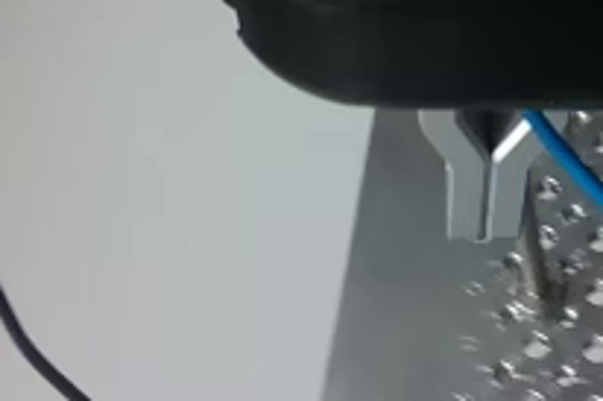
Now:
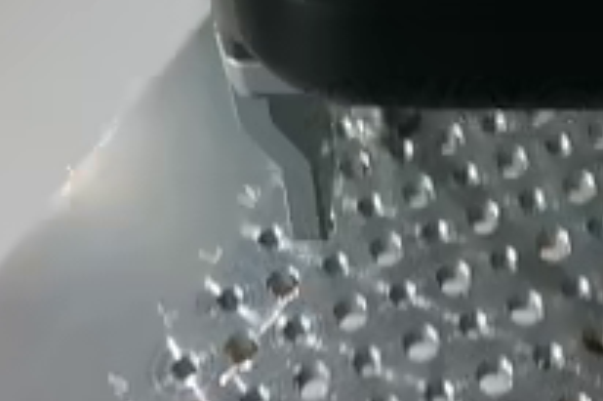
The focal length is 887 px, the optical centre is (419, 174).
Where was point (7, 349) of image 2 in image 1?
out of view
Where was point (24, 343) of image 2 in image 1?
out of view
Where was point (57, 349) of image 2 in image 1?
out of view
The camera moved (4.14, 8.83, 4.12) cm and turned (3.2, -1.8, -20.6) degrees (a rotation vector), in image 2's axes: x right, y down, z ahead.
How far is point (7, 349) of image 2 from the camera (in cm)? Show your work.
Same point in image 1: out of view, so can't triangulate
Depth by eye ≈ 22.5 cm
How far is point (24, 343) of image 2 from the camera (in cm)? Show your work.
Same point in image 1: out of view, so can't triangulate
Depth by eye ≈ 22.6 cm
